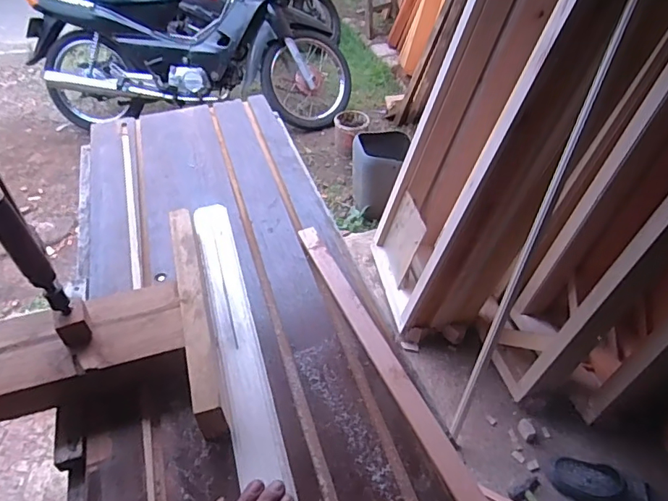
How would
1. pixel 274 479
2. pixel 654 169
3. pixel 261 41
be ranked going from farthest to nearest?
pixel 261 41 → pixel 654 169 → pixel 274 479

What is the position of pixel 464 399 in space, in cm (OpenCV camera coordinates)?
(35.3, 40.1, 133.7)

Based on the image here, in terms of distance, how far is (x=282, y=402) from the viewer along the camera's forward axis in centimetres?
61.3

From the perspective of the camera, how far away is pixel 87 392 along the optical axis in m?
0.625

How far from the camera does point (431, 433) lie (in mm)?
575

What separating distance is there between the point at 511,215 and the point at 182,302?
945 mm

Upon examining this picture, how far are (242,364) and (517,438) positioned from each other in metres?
1.034

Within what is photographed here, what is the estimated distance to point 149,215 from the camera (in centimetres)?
88.9

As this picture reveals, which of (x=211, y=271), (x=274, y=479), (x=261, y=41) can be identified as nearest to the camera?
(x=274, y=479)

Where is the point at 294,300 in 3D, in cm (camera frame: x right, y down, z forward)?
(-5.6, 7.2, 73.0)

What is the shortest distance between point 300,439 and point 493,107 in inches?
46.96

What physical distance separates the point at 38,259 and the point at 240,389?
10.70 inches

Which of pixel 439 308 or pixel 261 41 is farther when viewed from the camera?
pixel 261 41

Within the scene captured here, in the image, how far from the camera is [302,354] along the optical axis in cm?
66.1

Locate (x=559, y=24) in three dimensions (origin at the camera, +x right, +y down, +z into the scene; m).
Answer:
(0.466, -0.467, 1.021)

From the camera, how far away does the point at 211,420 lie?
55.4 cm

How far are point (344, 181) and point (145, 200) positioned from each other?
1634 millimetres

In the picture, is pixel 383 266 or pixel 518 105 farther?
pixel 383 266

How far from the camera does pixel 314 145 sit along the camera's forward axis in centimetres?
272.2

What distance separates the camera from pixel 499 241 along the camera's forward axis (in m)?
1.363

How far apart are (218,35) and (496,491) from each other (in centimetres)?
248.7

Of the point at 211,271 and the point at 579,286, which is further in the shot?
the point at 579,286

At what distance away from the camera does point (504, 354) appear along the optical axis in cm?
149.4
